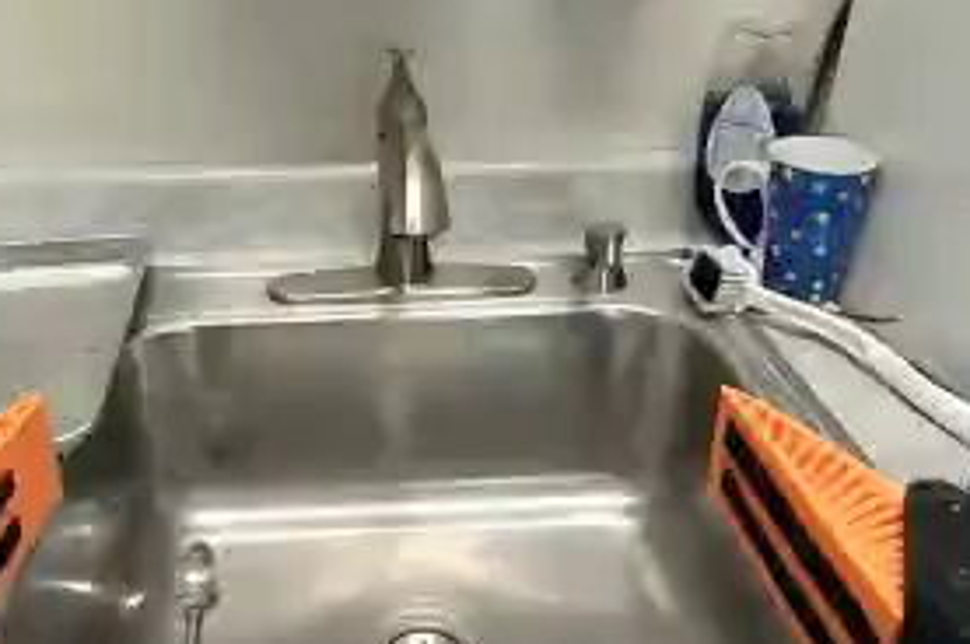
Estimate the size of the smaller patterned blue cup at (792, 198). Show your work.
Real size ≈ 13.7 cm
Endpoints: (766, 280), (813, 137)
Size in pixels = √((813 - 766)² + (280 - 137)²) = 151 px
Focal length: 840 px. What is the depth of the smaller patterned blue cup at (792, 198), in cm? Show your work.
Distance from the camera = focal length · real size / size in pixels = 840 · 13.7 / 151 = 76.2 cm
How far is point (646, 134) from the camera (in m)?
0.89
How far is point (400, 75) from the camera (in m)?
0.73
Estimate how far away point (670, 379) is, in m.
0.78
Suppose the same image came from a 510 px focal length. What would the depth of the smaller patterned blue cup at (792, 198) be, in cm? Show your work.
Distance from the camera = focal length · real size / size in pixels = 510 · 13.7 / 151 = 46.3 cm
